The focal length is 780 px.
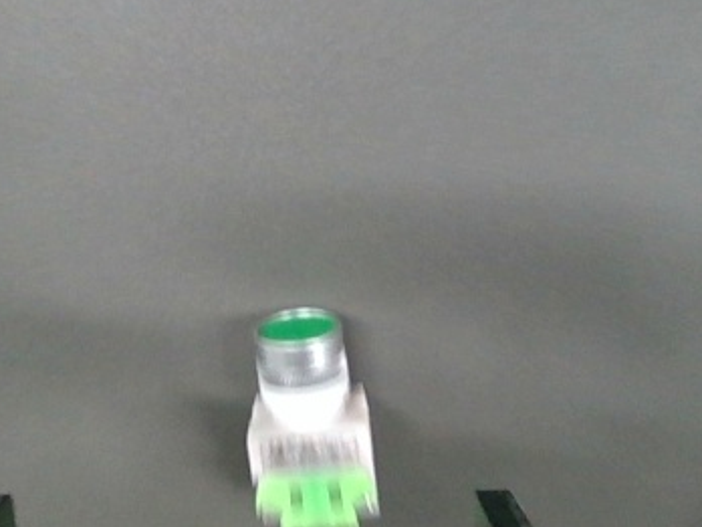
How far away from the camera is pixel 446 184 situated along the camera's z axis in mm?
240

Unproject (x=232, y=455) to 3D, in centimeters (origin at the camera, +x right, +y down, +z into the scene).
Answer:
(-4.0, 6.5, 26.4)

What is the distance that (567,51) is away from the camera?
0.230 m

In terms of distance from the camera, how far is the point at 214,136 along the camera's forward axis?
23.4 cm

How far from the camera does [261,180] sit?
0.238 meters

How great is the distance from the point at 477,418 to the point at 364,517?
5.3 centimetres

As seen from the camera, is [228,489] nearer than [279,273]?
No

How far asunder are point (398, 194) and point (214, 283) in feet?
0.210

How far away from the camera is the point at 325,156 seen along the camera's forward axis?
0.236 m

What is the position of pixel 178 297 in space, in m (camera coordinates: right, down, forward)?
(-0.056, 0.011, 0.248)

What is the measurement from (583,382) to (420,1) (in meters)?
0.131

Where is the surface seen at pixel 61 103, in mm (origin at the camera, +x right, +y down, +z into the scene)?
(-88, -48, 230)

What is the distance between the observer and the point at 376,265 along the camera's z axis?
0.247 m

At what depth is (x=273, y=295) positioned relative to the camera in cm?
24.9

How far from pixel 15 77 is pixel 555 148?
164 millimetres

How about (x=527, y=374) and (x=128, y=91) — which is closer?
(x=128, y=91)

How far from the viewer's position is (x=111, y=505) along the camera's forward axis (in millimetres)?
268

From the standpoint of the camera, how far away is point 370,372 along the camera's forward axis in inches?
10.11

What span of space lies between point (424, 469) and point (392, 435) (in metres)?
0.017

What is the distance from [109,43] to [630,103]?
0.507ft

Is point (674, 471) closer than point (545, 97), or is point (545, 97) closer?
point (545, 97)
